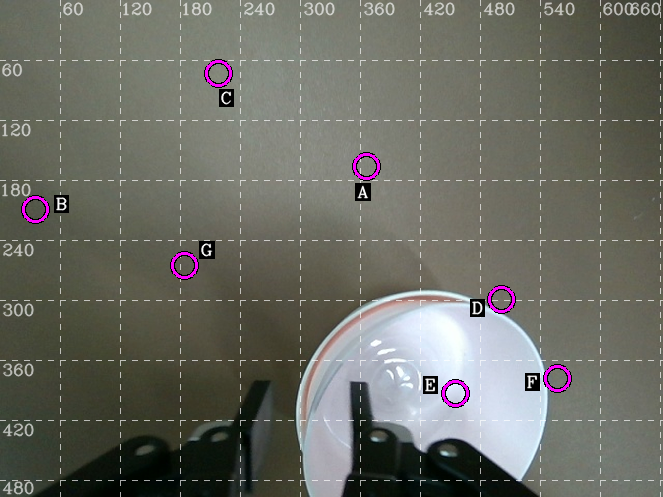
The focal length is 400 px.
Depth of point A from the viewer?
The camera is 22.1cm from point A.

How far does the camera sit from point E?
22.6cm.

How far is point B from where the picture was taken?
21.2cm or so.

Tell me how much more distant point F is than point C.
About 3.9cm further away.

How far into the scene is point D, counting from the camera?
It's 23.7cm away.

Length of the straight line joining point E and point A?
My estimate is 13.7cm.

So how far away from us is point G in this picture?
That's 22.2cm.

